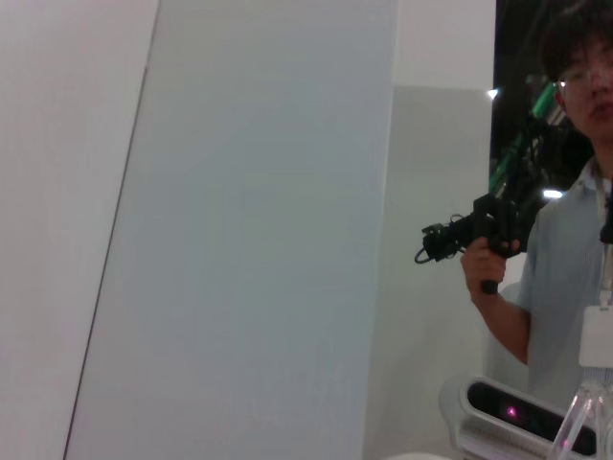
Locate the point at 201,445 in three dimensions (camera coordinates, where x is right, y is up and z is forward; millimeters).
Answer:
(-132, -285, 787)

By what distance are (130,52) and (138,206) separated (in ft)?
0.750

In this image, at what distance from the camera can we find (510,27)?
399.4 cm

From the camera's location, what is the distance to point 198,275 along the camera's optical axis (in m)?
0.854

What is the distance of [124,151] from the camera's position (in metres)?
0.887

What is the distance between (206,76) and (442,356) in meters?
1.049

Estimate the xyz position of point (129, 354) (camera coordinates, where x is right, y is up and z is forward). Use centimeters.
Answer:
(-24.0, -17.1, 82.6)

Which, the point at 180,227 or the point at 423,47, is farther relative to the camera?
the point at 423,47

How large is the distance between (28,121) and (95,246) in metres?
0.231

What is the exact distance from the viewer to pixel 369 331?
829mm

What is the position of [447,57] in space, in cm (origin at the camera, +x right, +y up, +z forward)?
(45.8, 54.6, 182.4)

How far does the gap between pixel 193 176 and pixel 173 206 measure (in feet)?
0.181

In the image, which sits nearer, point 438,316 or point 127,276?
point 127,276

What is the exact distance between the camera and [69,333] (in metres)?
0.773

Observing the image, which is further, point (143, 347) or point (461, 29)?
point (461, 29)

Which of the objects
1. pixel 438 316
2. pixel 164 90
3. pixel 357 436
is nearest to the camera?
pixel 357 436

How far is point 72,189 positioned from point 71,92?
0.120 m

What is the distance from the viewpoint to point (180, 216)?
87.9 cm

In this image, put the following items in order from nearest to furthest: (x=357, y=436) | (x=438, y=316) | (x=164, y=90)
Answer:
1. (x=357, y=436)
2. (x=164, y=90)
3. (x=438, y=316)

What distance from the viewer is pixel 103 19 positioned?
2.589 feet

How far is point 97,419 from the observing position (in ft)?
2.629

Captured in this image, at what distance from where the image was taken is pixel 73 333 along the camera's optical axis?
785 millimetres

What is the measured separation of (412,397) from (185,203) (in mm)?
982
